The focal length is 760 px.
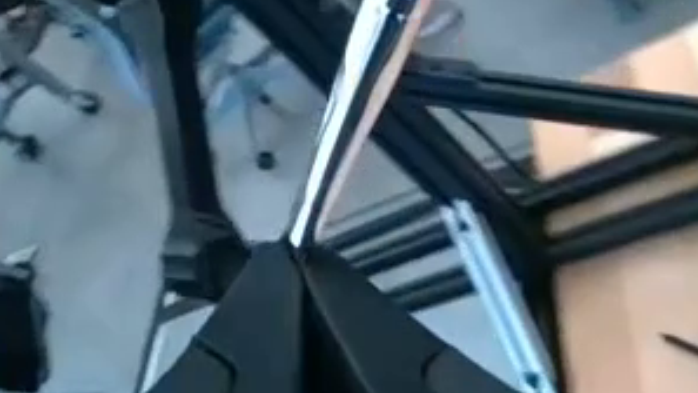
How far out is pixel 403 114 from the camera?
0.513 m

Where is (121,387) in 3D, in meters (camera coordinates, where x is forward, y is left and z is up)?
(2.458, 0.749, -0.625)

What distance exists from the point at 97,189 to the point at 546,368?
10.705 ft

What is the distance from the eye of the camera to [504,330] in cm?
57.4

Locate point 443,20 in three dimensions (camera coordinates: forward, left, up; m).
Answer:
(2.434, -0.286, 0.554)

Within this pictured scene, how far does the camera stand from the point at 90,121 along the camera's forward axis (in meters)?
4.132

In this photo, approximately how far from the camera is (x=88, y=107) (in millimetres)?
4230

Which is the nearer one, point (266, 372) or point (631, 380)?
point (266, 372)

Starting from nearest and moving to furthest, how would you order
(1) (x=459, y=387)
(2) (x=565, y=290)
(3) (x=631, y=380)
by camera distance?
1. (1) (x=459, y=387)
2. (3) (x=631, y=380)
3. (2) (x=565, y=290)

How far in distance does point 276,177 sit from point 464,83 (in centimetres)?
212.6

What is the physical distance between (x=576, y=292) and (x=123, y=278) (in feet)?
8.195

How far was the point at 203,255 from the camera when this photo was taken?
0.654 meters

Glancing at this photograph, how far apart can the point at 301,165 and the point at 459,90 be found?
205.9 centimetres

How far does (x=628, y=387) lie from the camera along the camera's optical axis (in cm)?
54.4

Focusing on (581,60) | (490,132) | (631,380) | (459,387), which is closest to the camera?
(459,387)

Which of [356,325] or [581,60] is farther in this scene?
[581,60]

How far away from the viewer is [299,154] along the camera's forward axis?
2.589 m

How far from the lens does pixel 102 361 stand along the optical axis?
103.57 inches

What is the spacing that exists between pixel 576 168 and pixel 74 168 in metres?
3.667

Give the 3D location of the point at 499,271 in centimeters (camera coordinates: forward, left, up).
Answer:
(57.4, -10.5, -5.3)

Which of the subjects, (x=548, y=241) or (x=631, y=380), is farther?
(x=548, y=241)

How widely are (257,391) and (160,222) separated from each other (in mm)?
2974

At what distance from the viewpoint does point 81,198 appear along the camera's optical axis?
11.801 feet
